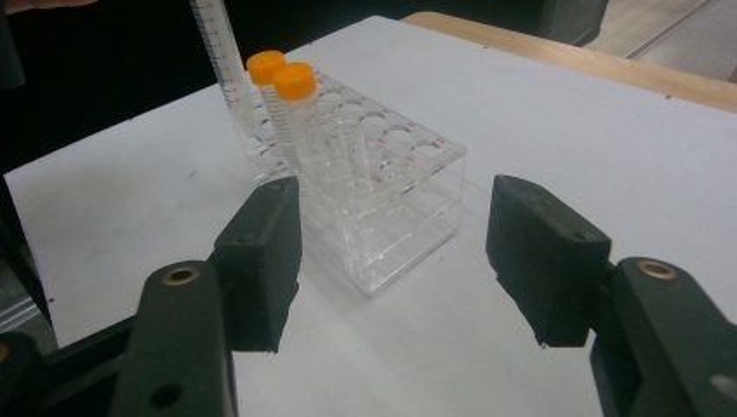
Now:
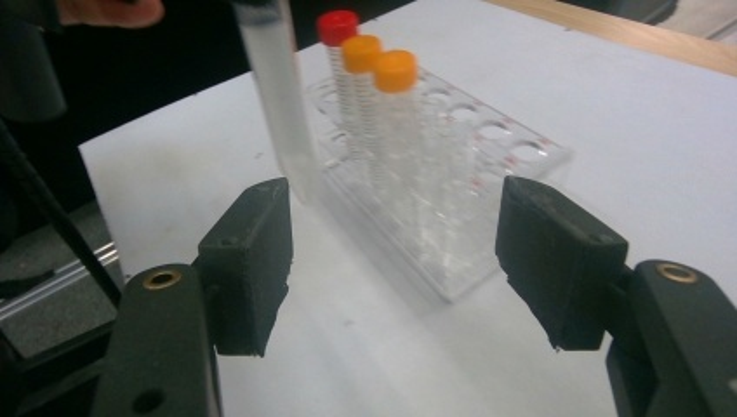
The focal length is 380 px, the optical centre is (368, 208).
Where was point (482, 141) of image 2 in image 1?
[388, 143]
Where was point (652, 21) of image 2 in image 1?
[579, 43]
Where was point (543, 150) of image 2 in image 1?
[439, 147]
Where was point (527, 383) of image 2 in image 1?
[440, 364]
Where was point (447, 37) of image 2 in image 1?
[377, 57]
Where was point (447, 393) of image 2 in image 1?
[366, 381]
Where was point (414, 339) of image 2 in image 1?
[336, 335]
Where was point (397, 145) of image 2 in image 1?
[309, 151]
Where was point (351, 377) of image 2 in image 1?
[275, 376]
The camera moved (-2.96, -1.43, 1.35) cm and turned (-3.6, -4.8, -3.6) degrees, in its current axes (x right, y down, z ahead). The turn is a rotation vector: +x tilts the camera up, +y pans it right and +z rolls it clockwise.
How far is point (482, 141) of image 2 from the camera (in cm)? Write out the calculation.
In image 1: (388, 143)
Lens distortion: small
Corrected for the turn = (388, 143) rotated by (3.6, 4.8, 3.6) degrees = (426, 120)
Shift in x = 426 − 482 = -56 px
Pixels from centre = 426 − 368 = 58 px
Depth = (focal length × move right − pixels from centre × move ahead) / shift = (380 × (-2.96) − 58 × 1.35) / (-56) = (-1124.8 − 78.3) / (-56) = -1203.1 / (-56) = 21.5 cm
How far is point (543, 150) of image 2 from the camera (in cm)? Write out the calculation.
In image 1: (439, 147)
Lens distortion: small
Corrected for the turn = (439, 147) rotated by (3.6, 4.8, 3.6) degrees = (478, 127)
Shift in x = 478 − 543 = -65 px
Pixels from centre = 478 − 368 = 110 px
Depth = (focal length × move right − pixels from centre × move ahead) / shift = (380 × (-2.96) − 110 × 1.35) / (-65) = (-1124.8 − 148.5) / (-65) = -1273.3 / (-65) = 19.6 cm
